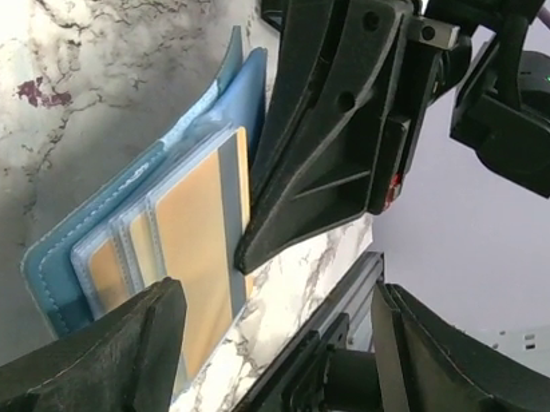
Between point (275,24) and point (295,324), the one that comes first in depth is point (275,24).
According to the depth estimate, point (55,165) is 21cm from the camera.
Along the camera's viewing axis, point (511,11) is 27cm out.
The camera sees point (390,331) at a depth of 12cm.
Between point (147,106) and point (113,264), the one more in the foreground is point (113,264).
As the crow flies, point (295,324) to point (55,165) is 31cm.
